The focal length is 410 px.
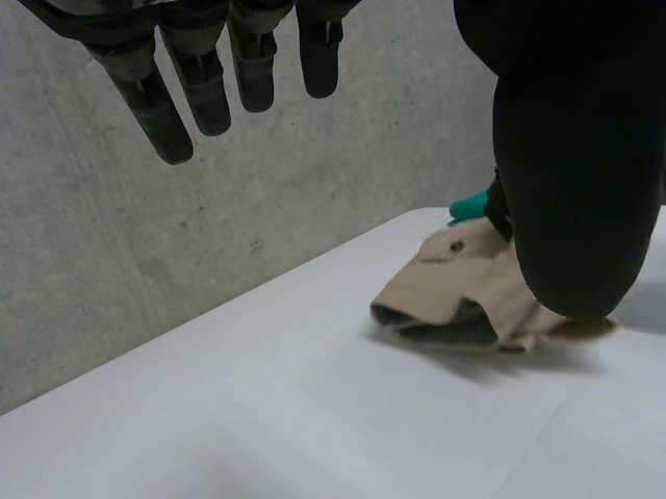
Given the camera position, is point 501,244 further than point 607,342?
Yes

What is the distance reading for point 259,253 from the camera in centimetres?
75.4

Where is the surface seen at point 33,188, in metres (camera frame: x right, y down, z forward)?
(-0.394, -0.085, 0.531)

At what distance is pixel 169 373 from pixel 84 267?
0.678ft

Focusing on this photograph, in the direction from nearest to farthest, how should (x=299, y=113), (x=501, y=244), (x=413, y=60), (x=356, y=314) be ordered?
(x=501, y=244)
(x=356, y=314)
(x=299, y=113)
(x=413, y=60)

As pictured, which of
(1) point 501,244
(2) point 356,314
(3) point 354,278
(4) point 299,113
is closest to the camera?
(1) point 501,244

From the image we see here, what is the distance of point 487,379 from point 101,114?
59.6 centimetres

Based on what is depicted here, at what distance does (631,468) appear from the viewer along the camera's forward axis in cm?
25.3

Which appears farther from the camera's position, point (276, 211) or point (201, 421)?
point (276, 211)

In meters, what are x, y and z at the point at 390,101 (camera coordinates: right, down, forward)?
(0.130, -0.347, 0.932)

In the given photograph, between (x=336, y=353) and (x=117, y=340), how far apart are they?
14.35 inches

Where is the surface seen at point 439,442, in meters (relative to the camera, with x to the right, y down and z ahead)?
(0.080, 0.144, 0.307)

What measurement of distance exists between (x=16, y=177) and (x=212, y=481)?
1.514ft

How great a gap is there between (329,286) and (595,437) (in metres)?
0.432

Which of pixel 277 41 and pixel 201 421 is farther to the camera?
pixel 277 41

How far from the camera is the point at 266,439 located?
0.357 metres

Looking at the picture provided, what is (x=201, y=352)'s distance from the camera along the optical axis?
54.8cm

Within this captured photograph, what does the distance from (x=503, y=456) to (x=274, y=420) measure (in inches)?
7.77

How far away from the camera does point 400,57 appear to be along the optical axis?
0.938m

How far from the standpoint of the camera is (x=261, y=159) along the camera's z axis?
0.738 meters

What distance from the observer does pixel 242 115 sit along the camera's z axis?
708mm

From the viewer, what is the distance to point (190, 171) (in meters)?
0.659

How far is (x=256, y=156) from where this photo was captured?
731 mm
